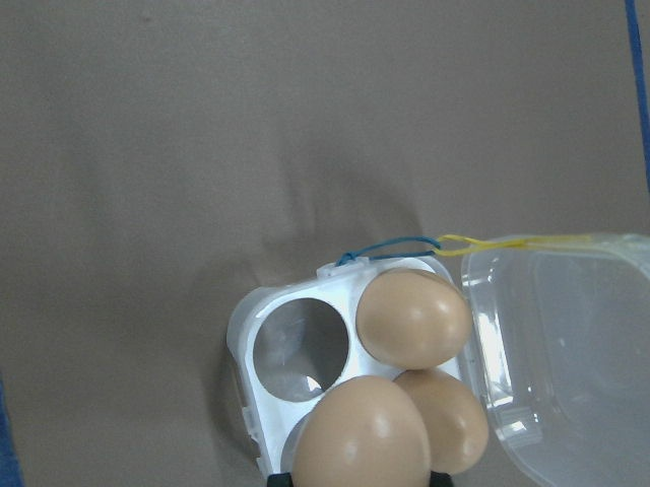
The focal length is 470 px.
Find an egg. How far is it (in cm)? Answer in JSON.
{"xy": [362, 438], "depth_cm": 14.1}
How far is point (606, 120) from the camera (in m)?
0.308
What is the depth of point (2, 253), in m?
0.175
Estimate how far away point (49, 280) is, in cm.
18.2
